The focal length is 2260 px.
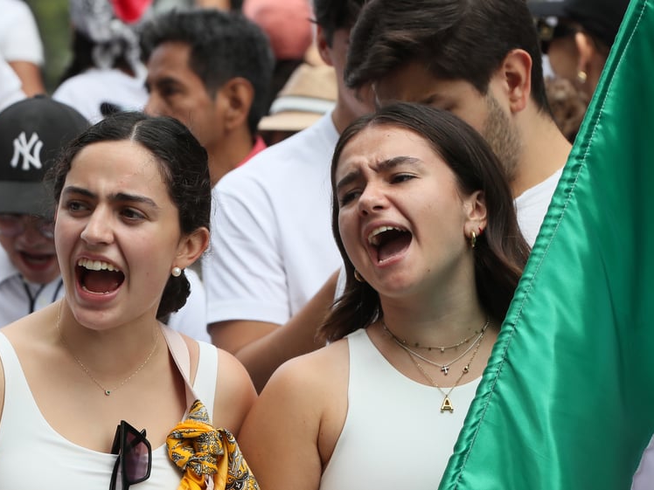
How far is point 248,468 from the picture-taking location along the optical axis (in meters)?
5.12

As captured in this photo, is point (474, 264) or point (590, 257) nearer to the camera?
point (590, 257)

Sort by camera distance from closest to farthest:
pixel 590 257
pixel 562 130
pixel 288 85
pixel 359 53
pixel 590 257, pixel 359 53, pixel 562 130, pixel 288 85

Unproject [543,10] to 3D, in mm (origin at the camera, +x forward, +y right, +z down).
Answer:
(9357, 897, -975)

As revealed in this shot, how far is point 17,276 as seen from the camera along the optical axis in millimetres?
7595

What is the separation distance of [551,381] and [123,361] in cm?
136

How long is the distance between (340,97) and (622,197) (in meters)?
3.11

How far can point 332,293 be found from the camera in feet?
20.2

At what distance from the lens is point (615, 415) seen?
14.1 ft

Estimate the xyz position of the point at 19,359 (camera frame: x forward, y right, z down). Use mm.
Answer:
(4948, -674, 251)

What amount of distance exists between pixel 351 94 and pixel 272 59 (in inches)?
135

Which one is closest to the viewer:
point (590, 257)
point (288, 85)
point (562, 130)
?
point (590, 257)

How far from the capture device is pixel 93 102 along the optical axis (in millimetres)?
11159

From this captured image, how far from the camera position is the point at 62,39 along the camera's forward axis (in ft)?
62.3

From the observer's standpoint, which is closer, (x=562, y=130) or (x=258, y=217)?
(x=258, y=217)

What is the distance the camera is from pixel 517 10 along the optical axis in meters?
6.62

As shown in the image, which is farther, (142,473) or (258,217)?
(258,217)

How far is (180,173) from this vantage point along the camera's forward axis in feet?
17.9

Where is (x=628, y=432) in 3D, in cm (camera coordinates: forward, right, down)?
(431, 57, 36)

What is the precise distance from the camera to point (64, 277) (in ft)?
16.8

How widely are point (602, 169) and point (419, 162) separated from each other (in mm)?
1109

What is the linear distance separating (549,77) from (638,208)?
5.40 metres

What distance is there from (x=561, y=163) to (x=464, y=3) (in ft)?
1.76
